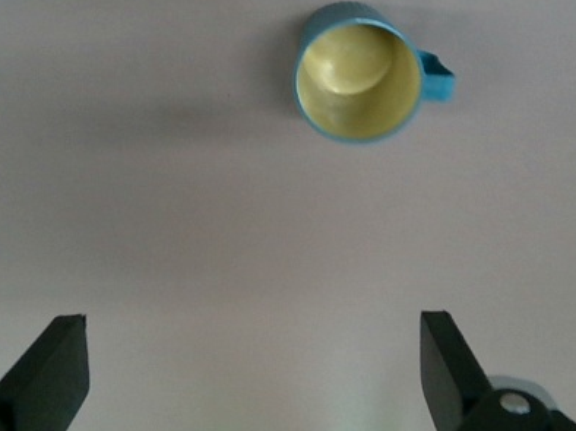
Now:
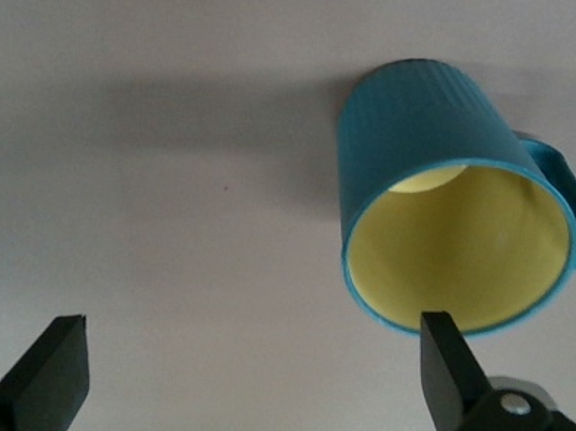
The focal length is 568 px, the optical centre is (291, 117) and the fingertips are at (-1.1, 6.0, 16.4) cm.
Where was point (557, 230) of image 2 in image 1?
[412, 73]
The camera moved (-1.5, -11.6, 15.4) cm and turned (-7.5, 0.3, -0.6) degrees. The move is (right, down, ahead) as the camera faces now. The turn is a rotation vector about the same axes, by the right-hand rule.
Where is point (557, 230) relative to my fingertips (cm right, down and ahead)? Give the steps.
Match in image 1: (412, 73)
Lens distortion: small
Corrected for the turn = (412, 73) rotated by (7.5, -0.3, 0.6) degrees = (412, -2)
Disparity in y = -2 - 230 = -232 px
Pixels from centre = -2 - 117 = -119 px
Depth = (focal length × move down - pixels from centre × move ahead) / disparity = (568 × (-11.6) - (-119) × 15.4) / (-232) = (-6588.8 - (-1832.6)) / (-232) = -4756.2 / (-232) = 20.5 cm
Right of the camera = (x - centre x) × depth / focal length = (557 - 291) × 20.5 / 568 = 9.6 cm
Down from the camera = (y - centre y) × depth / focal length = (230 - 117) × 20.5 / 568 = 4.1 cm
From the fingertips = (right, down, depth) - fingertips = (9.6, 4.1, 20.5) - (-1.1, 6.0, 16.4) = (10.7, -1.9, 4.1) cm
Between the fingers? no
